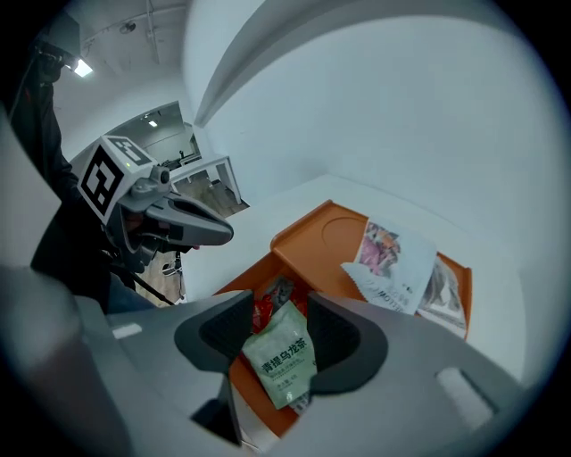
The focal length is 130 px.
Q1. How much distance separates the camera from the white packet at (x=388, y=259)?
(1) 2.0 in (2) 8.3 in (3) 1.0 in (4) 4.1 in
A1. 4

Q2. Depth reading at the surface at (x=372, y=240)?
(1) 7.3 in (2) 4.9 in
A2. 2

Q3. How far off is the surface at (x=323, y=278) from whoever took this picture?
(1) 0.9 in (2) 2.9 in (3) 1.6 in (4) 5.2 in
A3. 4

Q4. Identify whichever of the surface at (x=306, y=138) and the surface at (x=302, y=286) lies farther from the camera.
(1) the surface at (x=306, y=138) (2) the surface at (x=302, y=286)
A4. 1

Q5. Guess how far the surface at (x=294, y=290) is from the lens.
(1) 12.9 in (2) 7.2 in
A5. 2

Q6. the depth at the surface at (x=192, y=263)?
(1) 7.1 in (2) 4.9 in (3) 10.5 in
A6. 3

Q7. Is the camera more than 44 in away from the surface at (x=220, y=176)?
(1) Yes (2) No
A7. 1

